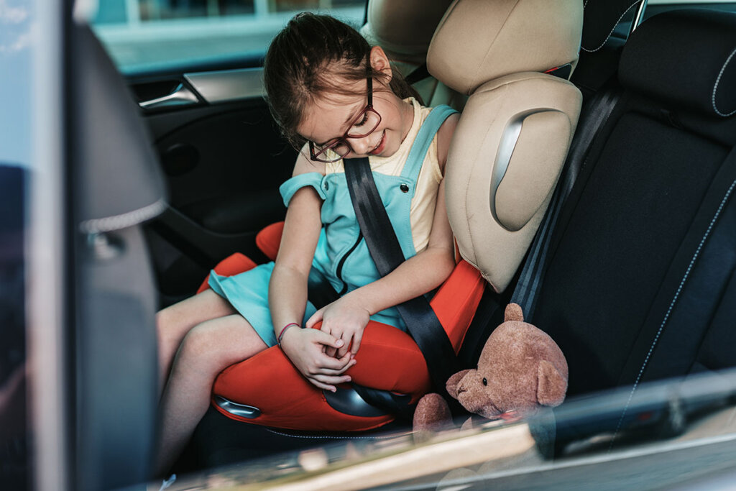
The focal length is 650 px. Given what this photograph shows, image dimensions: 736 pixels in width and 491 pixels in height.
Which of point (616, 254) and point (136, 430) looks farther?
point (616, 254)

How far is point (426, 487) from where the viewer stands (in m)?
0.70

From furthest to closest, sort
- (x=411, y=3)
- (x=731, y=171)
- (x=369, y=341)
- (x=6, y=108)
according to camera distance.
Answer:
1. (x=411, y=3)
2. (x=369, y=341)
3. (x=731, y=171)
4. (x=6, y=108)

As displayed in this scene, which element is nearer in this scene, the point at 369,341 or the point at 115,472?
the point at 115,472

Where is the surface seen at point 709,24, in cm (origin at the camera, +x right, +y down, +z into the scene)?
(51, -33, 98)

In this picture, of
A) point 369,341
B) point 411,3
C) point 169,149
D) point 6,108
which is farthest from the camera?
point 169,149

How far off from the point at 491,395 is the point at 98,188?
0.66 metres

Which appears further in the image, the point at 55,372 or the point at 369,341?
the point at 369,341

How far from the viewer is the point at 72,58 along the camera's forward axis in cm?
55

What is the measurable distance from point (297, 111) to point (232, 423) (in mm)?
555

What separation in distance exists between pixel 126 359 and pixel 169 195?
0.64 feet

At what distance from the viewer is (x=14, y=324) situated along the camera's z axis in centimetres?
56

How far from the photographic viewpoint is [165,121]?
1889 mm

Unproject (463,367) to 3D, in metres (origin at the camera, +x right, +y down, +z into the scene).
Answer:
(0.17, 0.22, 1.19)

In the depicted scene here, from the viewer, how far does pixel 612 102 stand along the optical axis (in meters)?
1.18

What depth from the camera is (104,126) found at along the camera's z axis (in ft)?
1.87

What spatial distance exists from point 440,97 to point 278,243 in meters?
0.50

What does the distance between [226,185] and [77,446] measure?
1.45 meters

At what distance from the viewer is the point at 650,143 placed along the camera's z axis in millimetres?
1094

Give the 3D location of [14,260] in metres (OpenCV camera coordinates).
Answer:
(-0.30, 0.01, 0.56)

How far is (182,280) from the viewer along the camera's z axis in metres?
1.88

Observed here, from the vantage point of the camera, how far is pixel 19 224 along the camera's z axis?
0.56 metres

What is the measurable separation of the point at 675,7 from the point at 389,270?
2.46ft
